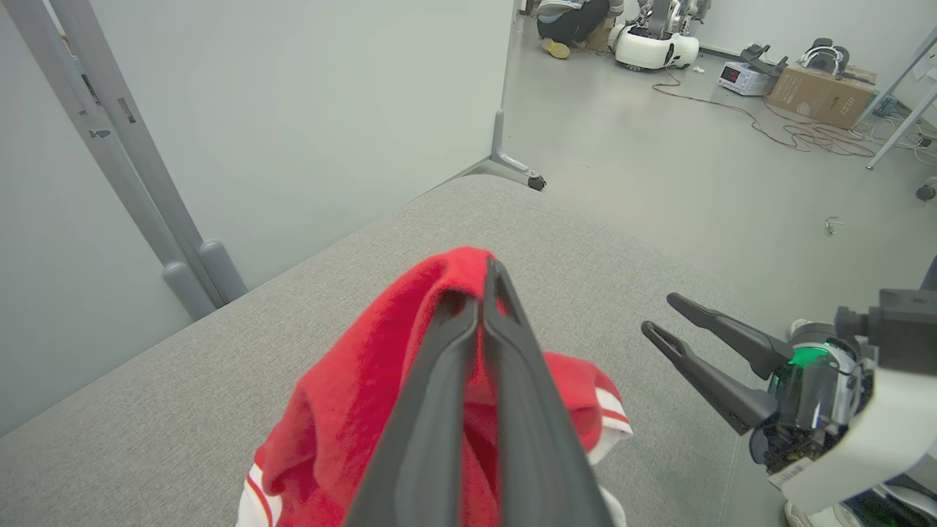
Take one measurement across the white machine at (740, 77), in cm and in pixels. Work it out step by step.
Actual size ~ 30.5 cm
Endpoints: (723, 70), (770, 91)
Size in pixels = sqrt((770 - 723)**2 + (91 - 70)**2) = 51 px
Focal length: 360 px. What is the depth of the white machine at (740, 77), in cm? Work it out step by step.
Distance = focal length * actual size / size in pixels = 360 * 30.5 / 51 = 215.3 cm
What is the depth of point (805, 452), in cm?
18.1
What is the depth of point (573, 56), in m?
2.52
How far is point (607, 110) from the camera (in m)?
1.84
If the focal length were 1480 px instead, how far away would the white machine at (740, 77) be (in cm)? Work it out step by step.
Distance = focal length * actual size / size in pixels = 1480 * 30.5 / 51 = 885.1 cm
